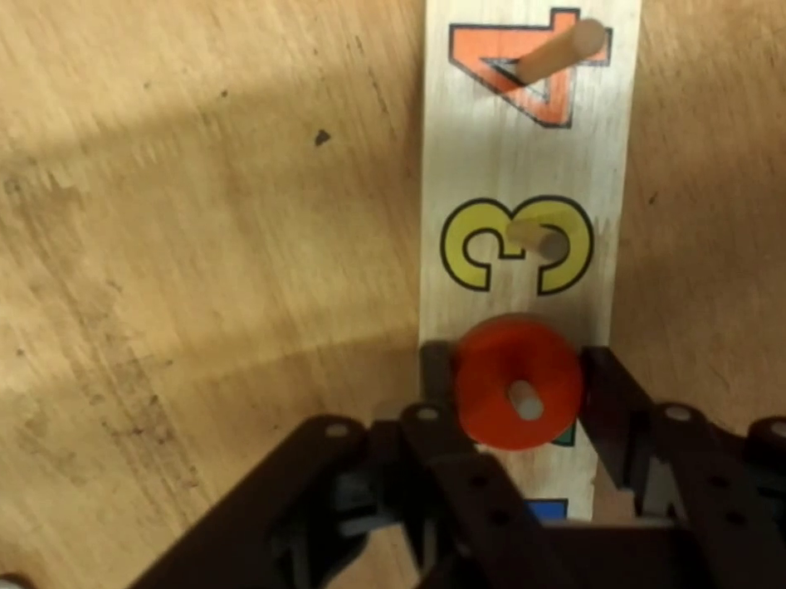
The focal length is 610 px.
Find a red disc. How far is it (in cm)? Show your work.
Position in the image: (516, 348)
Endpoints: (518, 314), (518, 450)
Apparent span = 450 − 314 = 136 px
Physical span ≈ 3.7 cm
Depth = focal length × physical span ÷ apparent span = 610 × 3.7 ÷ 136 = 16.6 cm
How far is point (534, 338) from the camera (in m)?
0.162
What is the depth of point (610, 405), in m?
0.143
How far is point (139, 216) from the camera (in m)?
0.169
